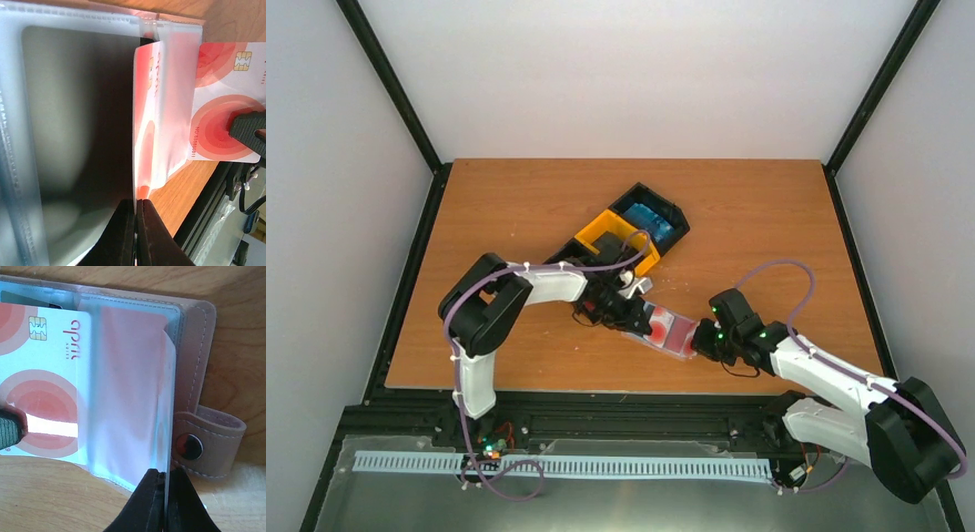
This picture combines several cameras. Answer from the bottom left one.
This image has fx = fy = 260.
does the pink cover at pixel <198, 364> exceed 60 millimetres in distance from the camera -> Yes.
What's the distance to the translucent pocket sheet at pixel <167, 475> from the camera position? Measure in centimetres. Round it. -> 8 centimetres.
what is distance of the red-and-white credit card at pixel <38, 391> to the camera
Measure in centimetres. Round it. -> 14 centimetres.
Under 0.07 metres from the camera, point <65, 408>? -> No.
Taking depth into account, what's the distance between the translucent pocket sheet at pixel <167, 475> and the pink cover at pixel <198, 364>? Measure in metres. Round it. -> 0.05 metres.
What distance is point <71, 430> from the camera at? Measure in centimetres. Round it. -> 15 centimetres.
